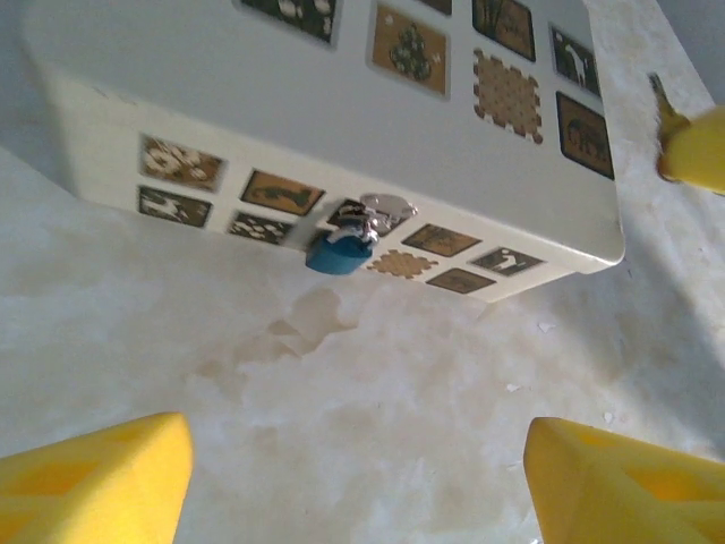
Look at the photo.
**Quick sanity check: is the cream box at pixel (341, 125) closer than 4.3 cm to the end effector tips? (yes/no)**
No.

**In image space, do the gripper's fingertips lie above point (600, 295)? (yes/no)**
No.

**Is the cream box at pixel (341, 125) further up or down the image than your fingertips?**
Up.

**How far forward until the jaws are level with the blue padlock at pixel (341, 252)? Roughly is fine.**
About 5 in.

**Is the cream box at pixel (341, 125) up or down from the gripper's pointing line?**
Up.

